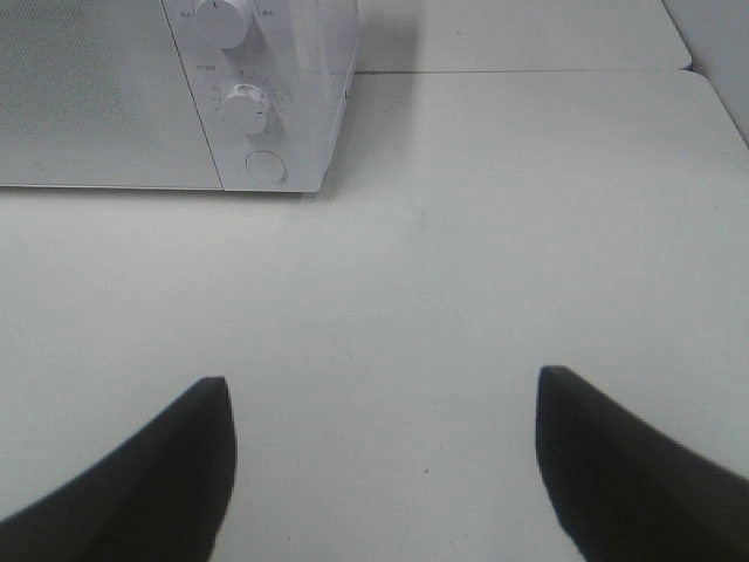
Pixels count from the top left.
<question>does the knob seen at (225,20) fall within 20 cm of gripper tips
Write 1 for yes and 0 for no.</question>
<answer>0</answer>
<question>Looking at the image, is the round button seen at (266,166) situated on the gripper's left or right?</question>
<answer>Left</answer>
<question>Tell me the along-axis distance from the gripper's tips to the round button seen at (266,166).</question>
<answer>16 in</answer>
